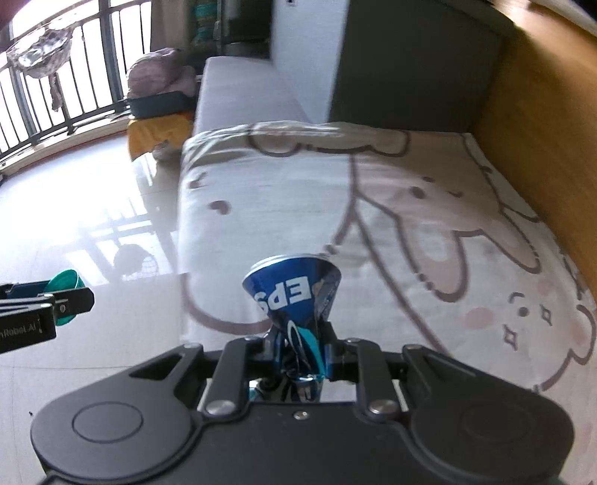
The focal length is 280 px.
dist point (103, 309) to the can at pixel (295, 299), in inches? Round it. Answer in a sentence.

The can at pixel (295, 299) lies at a distance from point (103, 309) of about 38 in.

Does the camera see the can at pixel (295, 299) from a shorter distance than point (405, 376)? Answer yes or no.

no

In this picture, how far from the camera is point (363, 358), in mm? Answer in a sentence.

Point (363, 358) lies at roughly 81 mm from the camera.

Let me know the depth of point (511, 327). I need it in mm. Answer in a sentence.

The range from the camera to point (511, 327) is 275 mm.

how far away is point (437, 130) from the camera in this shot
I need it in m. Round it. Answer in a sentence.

Looking through the camera, point (437, 130) is about 0.50 m away.

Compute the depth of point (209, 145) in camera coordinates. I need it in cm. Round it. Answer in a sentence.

The camera sees point (209, 145) at a depth of 38 cm.

